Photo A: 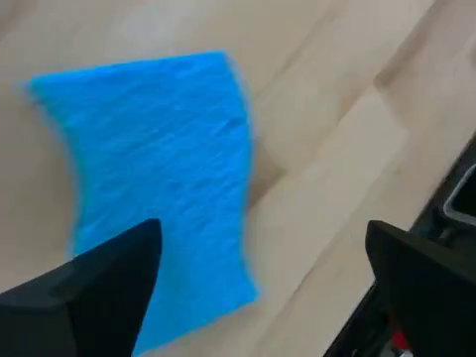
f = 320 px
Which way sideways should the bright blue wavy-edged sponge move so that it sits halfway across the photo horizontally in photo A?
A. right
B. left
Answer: A
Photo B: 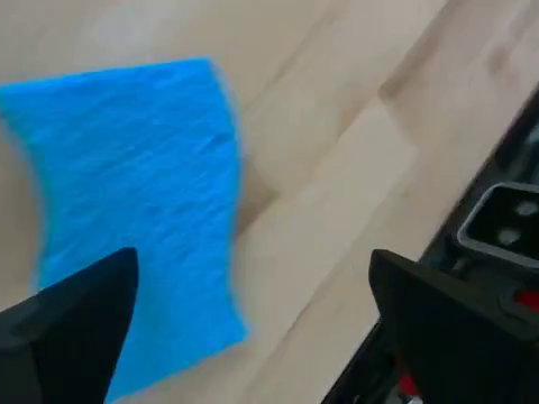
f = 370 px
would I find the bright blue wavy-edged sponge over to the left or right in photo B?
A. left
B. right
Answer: A
